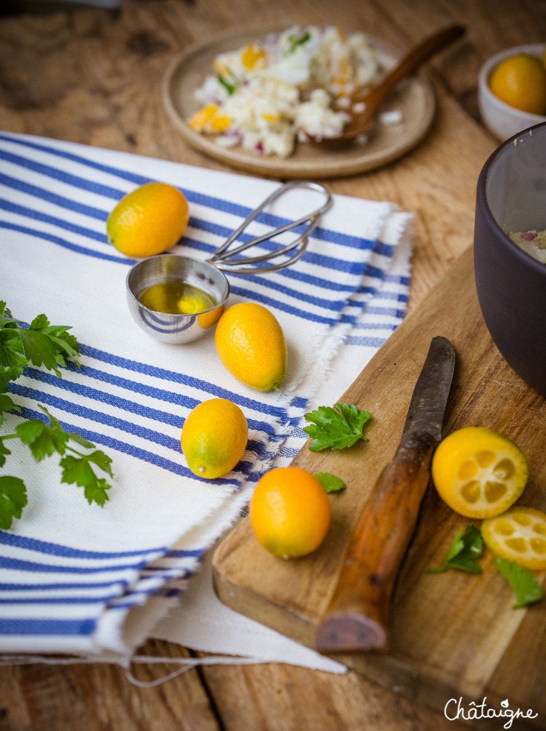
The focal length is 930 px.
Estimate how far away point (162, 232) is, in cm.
54.6
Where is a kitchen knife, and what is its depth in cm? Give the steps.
Position in the image: (389, 518)
Edges: (343, 650), (448, 340)
Span in pixels = sqrt((448 - 343)**2 + (650 - 340)**2) = 327 px
Physical span ~ 13.7 cm
Depth = focal length * physical span / span in pixels = 930 * 13.7 / 327 = 39.0 cm
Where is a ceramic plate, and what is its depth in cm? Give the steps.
Position in the image: (302, 155)
Edges: (162, 91), (423, 135)
Span in pixels = sqrt((423 - 162)**2 + (135 - 91)**2) = 265 px
Physical span ~ 19.3 cm
Depth = focal length * physical span / span in pixels = 930 * 19.3 / 265 = 67.7 cm
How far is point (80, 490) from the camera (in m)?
0.44
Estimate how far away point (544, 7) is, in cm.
84.5
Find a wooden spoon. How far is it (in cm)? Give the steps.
Position in the image: (388, 84)
Edges: (318, 144), (461, 26)
Span in pixels = sqrt((461 - 318)**2 + (144 - 26)**2) = 185 px
Physical span ~ 13.8 cm
Depth = focal length * physical span / span in pixels = 930 * 13.8 / 185 = 69.4 cm
